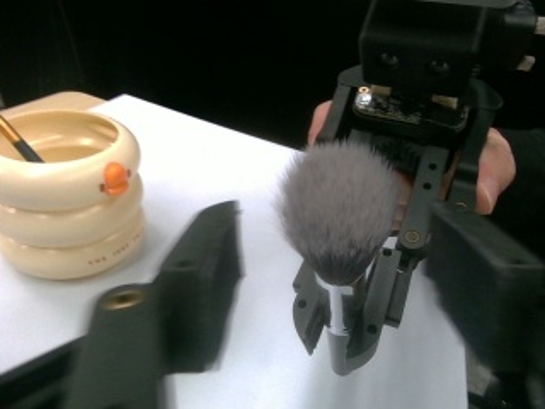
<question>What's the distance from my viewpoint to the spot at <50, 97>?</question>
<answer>56.3 cm, roughly.</answer>
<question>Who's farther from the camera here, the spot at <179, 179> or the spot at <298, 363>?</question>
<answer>The spot at <179, 179> lies farther out.</answer>
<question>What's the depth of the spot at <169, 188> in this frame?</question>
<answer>39.2 cm from the camera.</answer>
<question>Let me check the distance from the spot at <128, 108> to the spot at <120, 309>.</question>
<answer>The distance is about 50.7 cm.</answer>
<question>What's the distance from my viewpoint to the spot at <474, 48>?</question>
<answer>I'd estimate 13.0 cm.</answer>
